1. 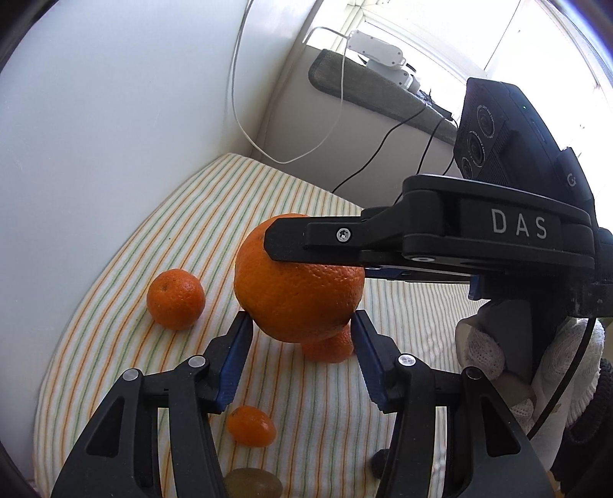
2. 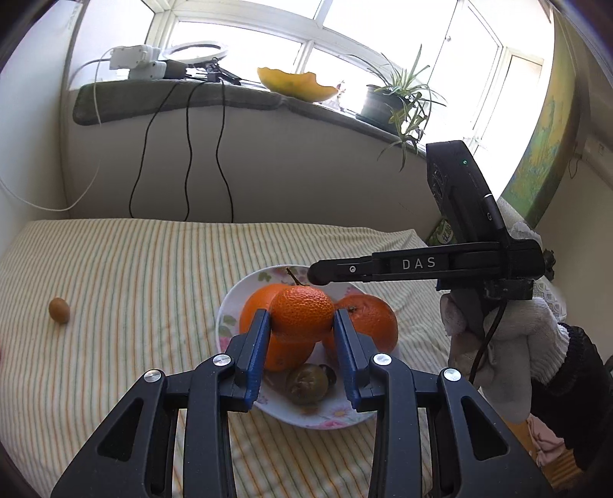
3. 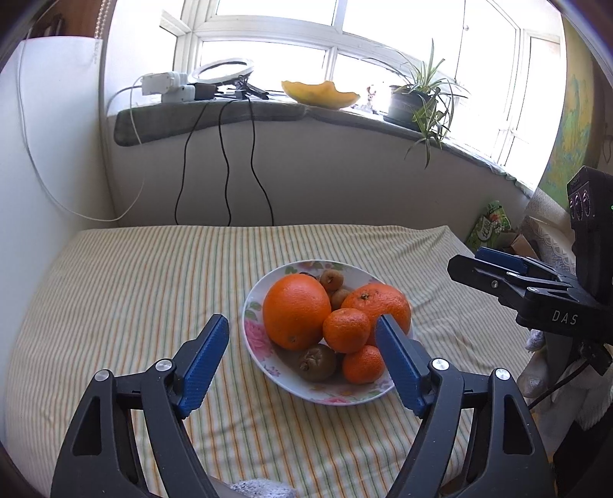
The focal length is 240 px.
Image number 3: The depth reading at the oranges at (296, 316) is 190 mm.
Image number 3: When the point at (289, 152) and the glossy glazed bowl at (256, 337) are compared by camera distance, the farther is the point at (289, 152).
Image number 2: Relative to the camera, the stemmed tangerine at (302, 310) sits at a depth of 113 mm.
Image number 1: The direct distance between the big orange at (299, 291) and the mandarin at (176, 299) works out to 77 mm.
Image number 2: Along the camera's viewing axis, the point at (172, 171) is 374 mm out.
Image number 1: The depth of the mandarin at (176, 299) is 124 mm.
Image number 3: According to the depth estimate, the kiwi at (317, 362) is 177 mm from the camera.
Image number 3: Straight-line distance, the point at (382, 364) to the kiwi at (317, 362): 56 mm.
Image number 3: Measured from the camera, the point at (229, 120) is 386 mm away.
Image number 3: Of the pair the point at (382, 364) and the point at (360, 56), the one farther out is the point at (360, 56).
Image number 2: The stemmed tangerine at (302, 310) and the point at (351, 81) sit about 1336 mm from each other.
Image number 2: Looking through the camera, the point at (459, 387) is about 57 mm away.
